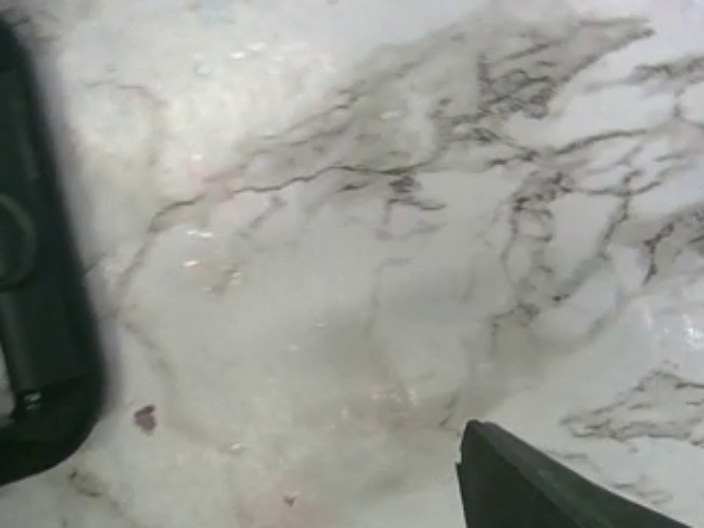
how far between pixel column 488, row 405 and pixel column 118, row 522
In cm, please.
12.4cm.
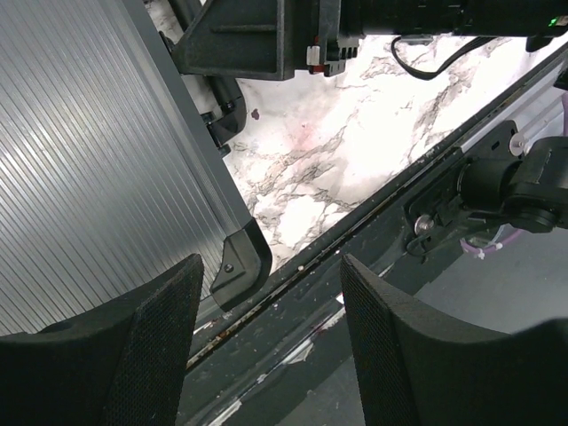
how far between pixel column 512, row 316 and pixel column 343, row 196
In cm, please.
36.7cm.
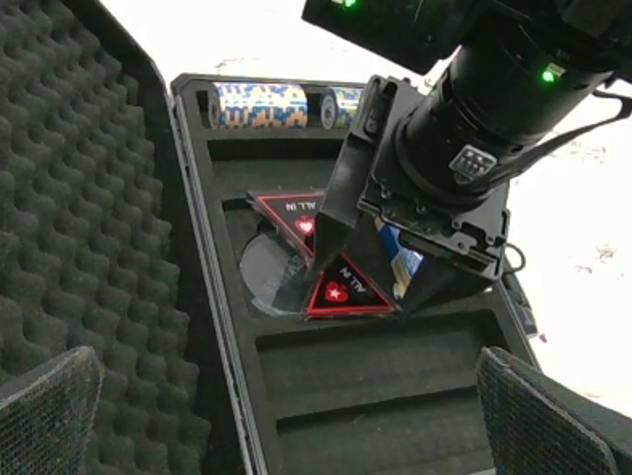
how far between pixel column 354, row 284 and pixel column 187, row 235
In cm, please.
11.0cm.
